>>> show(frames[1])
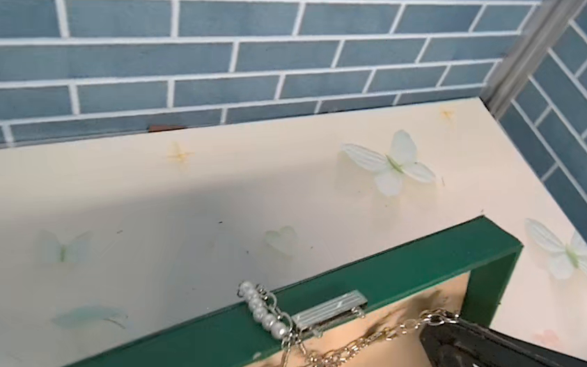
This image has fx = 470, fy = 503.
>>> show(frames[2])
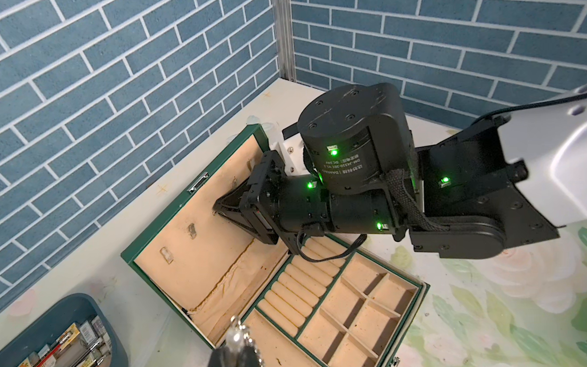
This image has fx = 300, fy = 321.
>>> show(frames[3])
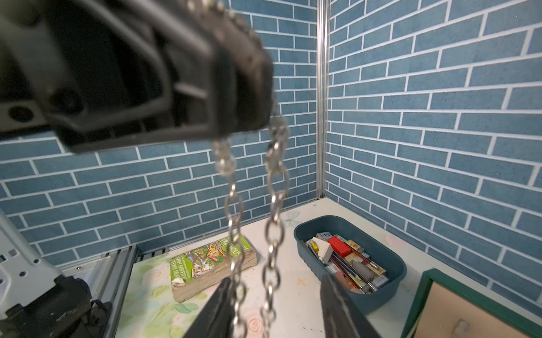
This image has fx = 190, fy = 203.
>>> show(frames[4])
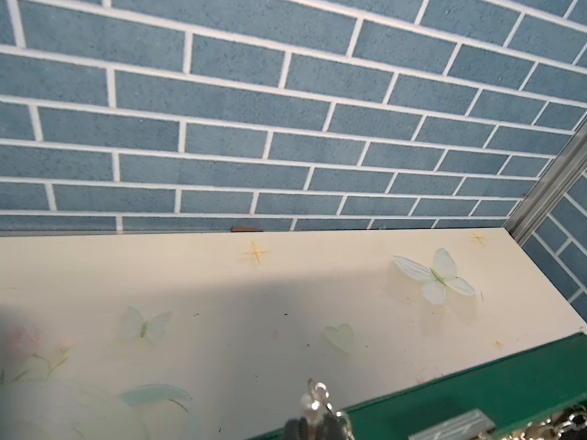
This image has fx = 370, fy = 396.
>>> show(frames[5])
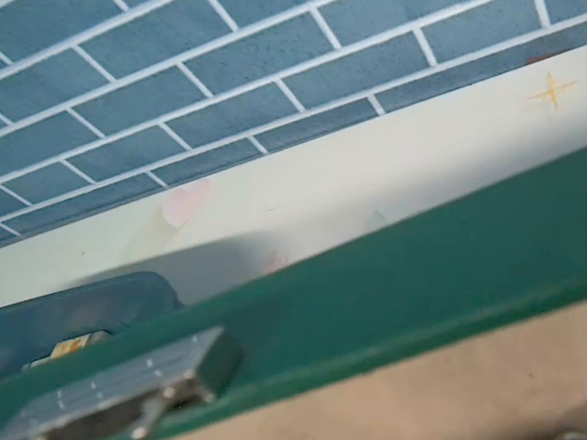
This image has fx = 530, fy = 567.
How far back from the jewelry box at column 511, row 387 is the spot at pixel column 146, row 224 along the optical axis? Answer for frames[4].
approx. 0.29 m
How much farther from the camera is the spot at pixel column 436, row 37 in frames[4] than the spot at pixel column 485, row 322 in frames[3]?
0.20 m
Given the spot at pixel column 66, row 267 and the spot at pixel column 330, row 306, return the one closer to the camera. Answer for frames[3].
the spot at pixel column 330, row 306
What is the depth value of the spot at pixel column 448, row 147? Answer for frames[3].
approx. 0.44 m
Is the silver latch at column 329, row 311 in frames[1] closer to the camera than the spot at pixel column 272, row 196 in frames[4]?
yes
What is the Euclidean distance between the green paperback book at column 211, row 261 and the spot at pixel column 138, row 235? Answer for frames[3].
approx. 0.30 m
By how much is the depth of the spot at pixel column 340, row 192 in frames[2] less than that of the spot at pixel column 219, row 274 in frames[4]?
0.19 m
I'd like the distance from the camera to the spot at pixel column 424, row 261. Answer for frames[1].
approx. 0.21 m
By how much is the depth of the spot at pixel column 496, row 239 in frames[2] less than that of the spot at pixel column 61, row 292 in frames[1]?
0.17 m
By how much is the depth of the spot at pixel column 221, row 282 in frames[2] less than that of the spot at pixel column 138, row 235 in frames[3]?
0.22 m
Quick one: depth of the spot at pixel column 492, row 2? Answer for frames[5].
approx. 0.36 m
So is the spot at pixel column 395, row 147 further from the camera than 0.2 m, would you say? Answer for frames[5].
yes
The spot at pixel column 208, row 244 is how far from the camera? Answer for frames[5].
approx. 0.48 m
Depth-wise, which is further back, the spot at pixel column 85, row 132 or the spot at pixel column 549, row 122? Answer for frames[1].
the spot at pixel column 549, row 122
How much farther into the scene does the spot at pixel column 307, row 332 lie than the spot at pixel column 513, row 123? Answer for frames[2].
approx. 0.16 m
